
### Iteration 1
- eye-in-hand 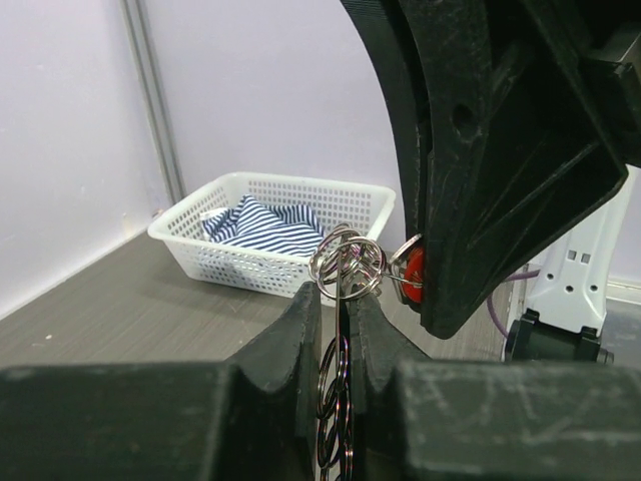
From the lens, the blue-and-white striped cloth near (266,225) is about 767 millimeters away.
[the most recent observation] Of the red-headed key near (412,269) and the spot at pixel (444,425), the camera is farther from the red-headed key near (412,269).

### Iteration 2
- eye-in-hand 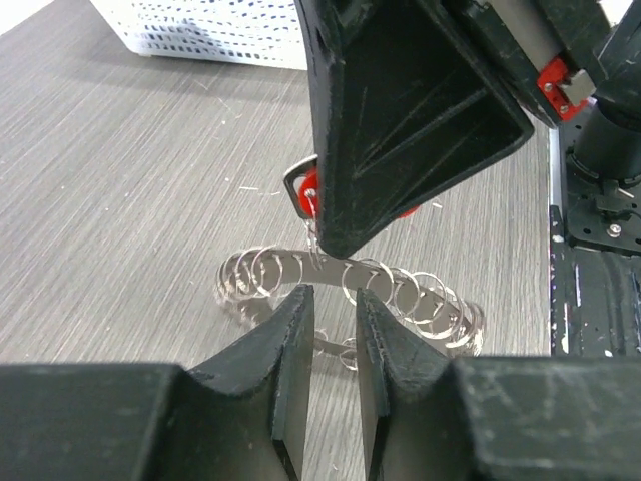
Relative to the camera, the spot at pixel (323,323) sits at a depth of 314 millimeters.
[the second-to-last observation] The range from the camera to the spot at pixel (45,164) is 728 millimeters.

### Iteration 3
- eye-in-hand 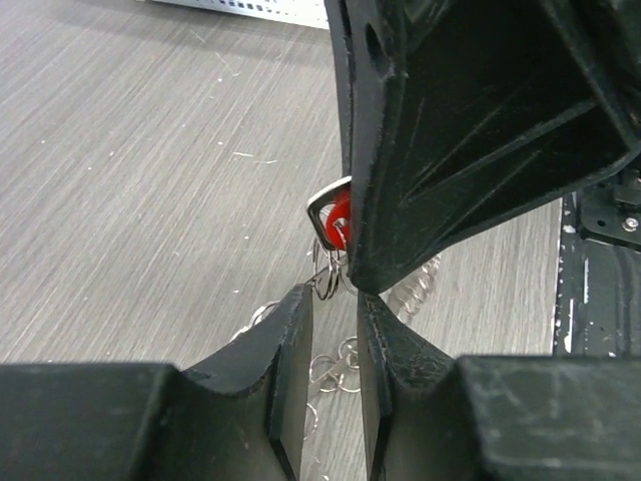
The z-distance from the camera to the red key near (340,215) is 117 millimeters.
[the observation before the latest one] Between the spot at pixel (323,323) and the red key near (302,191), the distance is 183 millimeters.

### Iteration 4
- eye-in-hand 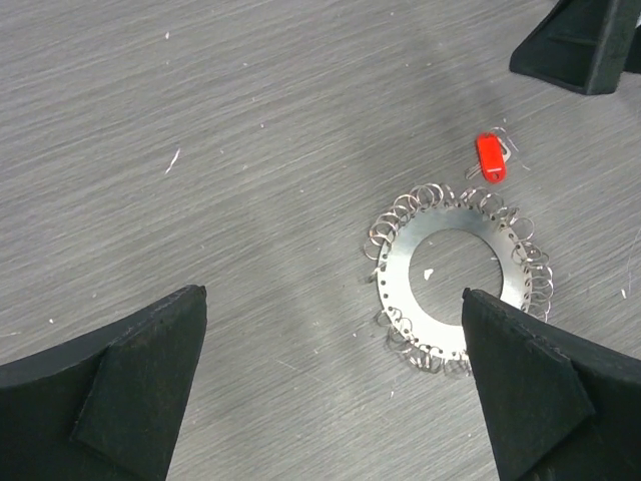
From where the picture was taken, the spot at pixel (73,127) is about 379 millimeters away.
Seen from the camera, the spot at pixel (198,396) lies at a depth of 342 millimeters.
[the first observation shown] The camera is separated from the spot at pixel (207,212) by 787 millimeters.
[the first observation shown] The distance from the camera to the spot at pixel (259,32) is 736 millimeters.
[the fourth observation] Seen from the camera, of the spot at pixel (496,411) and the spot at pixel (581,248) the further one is the spot at pixel (581,248).
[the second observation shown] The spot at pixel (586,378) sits 32 millimeters from the camera.
